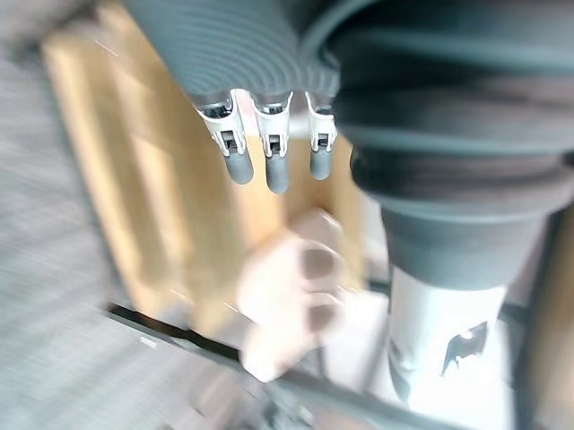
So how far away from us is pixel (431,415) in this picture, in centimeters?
30.3 centimeters
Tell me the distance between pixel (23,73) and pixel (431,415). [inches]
31.8 inches
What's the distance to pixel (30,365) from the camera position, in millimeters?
507 millimeters
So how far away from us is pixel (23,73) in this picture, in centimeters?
46.5 centimeters
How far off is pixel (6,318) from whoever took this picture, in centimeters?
47.5 centimeters
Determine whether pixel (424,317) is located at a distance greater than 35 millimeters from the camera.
yes
